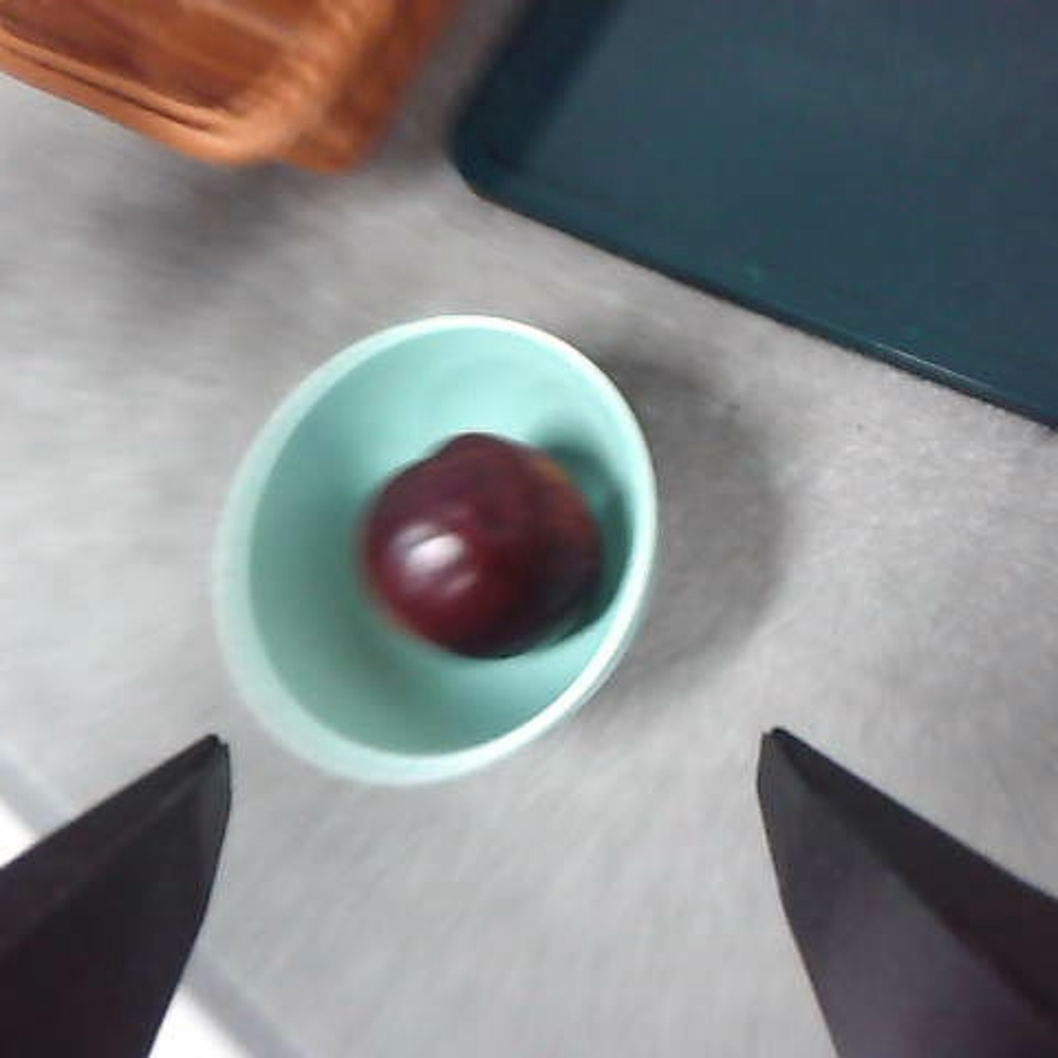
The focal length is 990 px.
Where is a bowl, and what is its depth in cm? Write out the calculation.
Pixel: (371, 704)
Edges: (435, 318), (435, 779)
Apparent size = 779 - 318 = 461 px
Physical size ≈ 11.7 cm
Distance = focal length × physical size / apparent size = 990 × 11.7 / 461 = 25.1 cm
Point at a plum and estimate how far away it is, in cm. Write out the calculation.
Pixel: (479, 538)
Edges: (386, 611), (579, 490)
Apparent size = √((579 - 386)² + (611 - 490)²) = 228 px
Physical size ≈ 6.0 cm
Distance = focal length × physical size / apparent size = 990 × 6.0 / 228 = 26.1 cm
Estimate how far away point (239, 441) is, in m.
0.356
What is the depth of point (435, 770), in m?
0.230
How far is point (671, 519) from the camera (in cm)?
28.7
